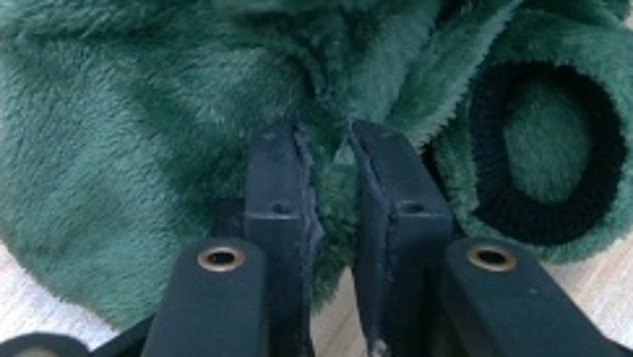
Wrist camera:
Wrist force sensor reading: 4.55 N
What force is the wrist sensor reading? 4.55 N
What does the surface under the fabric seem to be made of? It seems to be made of light-coloured wood or something with a wood-like finish.
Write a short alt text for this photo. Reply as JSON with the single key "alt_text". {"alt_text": "Two dark gripper fingers over a fuzzy green garment or cloth with a black ribbed cuff"}
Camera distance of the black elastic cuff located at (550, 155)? around 4 inches
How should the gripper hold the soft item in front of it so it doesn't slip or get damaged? Pinch a thick fold gently
